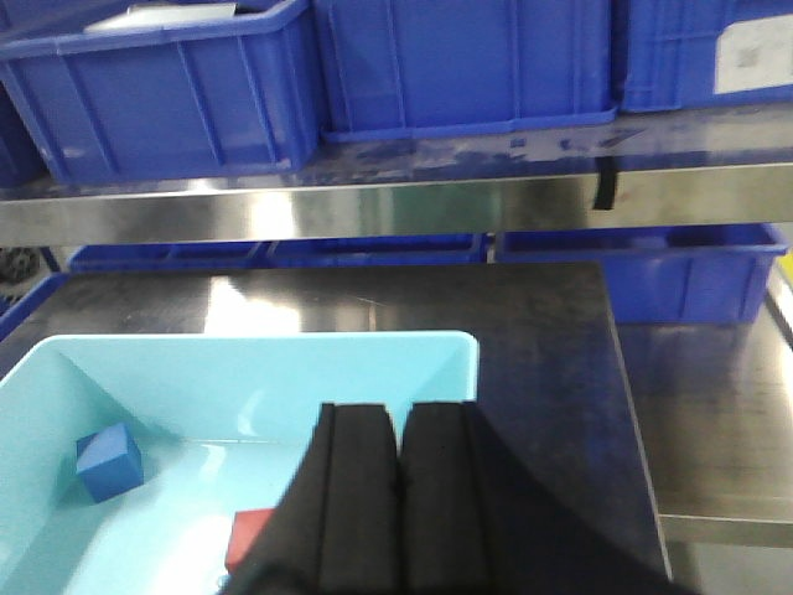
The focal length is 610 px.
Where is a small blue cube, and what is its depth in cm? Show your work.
Location: (108, 453)
Endpoints: (96, 433), (121, 492)
Size in pixels = sqrt((121 - 96)^2 + (492 - 433)^2) = 64 px
True size ≈ 4.7 cm
Distance from the camera = focal length * true size / size in pixels = 610 * 4.7 / 64 = 44.8 cm
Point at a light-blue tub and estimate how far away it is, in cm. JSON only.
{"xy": [218, 412], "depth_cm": 46.3}
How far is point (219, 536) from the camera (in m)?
0.411
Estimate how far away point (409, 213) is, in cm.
61.1
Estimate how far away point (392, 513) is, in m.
0.084
